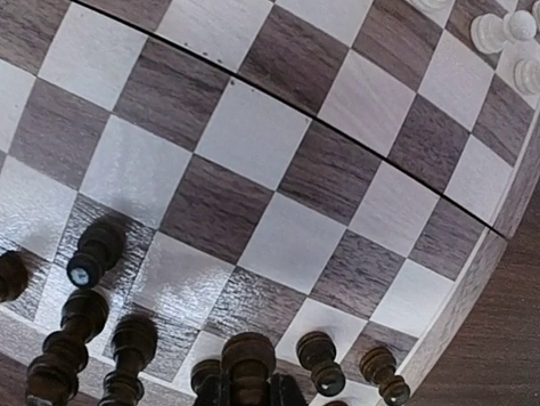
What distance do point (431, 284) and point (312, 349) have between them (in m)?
0.06

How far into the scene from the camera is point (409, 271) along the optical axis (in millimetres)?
150

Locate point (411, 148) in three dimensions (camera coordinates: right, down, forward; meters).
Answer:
(0.053, -0.020, 0.138)

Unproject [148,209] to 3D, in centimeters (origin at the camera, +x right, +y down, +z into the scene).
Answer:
(-4.1, 0.2, 12.6)

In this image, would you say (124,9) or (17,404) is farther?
(17,404)

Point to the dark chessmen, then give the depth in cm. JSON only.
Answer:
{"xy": [60, 356], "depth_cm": 9.4}

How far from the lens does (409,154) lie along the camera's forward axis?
0.14 meters

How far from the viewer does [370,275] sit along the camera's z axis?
147 mm

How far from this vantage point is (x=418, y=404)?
205 mm

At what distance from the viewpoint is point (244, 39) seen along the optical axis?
0.12 meters

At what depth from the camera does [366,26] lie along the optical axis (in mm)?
125

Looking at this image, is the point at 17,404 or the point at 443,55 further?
the point at 17,404

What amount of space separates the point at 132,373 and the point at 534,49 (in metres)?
0.21

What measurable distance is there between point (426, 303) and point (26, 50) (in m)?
0.18

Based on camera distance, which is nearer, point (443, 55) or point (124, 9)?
point (124, 9)

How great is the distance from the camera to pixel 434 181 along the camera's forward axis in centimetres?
14.3

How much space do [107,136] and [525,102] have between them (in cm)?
17.2

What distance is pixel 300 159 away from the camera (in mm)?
131
